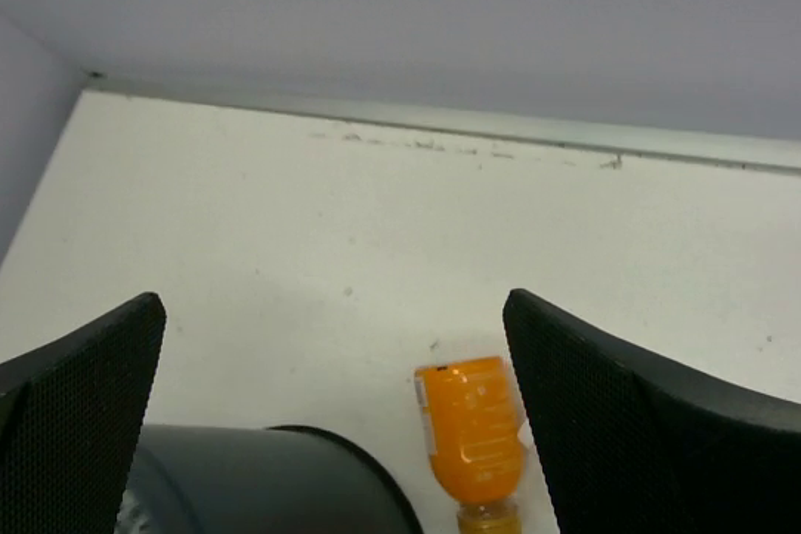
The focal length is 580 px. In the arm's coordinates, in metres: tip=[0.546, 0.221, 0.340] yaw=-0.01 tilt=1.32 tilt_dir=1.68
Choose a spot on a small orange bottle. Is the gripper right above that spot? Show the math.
Small orange bottle: at (467, 409)
Spot straight below the gripper: (522, 403)
Gap right in the picture ≈ -0.027 m
Gap up in the picture ≈ -0.008 m
Picture right, in the arm's axes = (cos(yaw), sin(yaw)) = (cos(-0.01), sin(-0.01)) = (1.000, -0.010)
Picture up, in the arm's axes = (-sin(yaw), cos(yaw)) = (0.010, 1.000)
Move = gap right × picture right + gap up × picture up = -0.027 × (1.000, -0.010) + (-0.008) × (0.010, 1.000) = (-0.027, -0.008) m
Goal = tip + move = (0.546, 0.221) + (-0.027, -0.008) = (0.519, 0.213) m
Length of the move = √((-0.027)² + (-0.008)²) = 0.028 m
Lined up (within 0.02 m)? 0.028 ≥ 0.02, so no
